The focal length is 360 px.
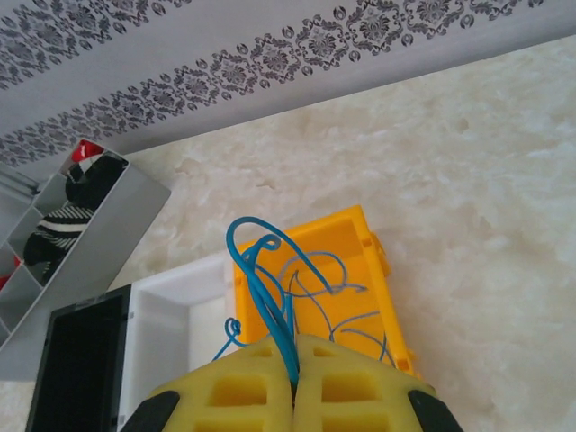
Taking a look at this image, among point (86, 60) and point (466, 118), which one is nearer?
point (466, 118)

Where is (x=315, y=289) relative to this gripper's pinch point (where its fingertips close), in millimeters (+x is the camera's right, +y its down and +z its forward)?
(26, 33, 255)

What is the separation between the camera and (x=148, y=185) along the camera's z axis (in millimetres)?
480

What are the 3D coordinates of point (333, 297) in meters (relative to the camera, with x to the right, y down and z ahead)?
(0.043, 0.074, 0.338)

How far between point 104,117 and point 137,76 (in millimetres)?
120

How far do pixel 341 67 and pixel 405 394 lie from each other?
0.423 meters

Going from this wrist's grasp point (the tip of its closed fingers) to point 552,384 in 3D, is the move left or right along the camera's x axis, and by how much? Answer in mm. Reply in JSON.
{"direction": "right", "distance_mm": 185}

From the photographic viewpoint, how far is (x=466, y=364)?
273mm

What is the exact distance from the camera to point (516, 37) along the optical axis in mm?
367

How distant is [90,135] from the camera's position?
591mm

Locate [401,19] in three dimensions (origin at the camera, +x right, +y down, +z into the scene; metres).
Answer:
(0.118, -0.209, 0.365)

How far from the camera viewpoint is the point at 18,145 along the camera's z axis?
0.634m

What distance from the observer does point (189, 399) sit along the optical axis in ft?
0.202

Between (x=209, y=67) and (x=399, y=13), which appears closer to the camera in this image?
(x=399, y=13)

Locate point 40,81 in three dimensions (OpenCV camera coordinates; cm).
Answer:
(-34.5, -19.3, 48.9)

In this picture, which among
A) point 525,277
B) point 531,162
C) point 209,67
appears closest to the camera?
point 525,277

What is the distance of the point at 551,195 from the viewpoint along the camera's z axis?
11.71 inches

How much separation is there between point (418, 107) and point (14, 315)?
0.560 m

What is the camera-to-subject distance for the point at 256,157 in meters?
0.469

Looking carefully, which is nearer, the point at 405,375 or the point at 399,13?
the point at 405,375

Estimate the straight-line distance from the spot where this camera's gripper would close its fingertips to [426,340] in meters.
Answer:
0.238

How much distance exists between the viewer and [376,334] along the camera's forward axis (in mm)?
307

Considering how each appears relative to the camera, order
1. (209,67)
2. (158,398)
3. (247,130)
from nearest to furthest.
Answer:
1. (158,398)
2. (209,67)
3. (247,130)

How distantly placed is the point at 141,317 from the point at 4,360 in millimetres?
214

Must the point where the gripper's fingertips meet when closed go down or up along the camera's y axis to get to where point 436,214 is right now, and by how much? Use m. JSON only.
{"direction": "up", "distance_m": 0.040}

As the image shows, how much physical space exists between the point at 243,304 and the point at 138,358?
0.120 metres

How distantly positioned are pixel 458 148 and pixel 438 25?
133 mm
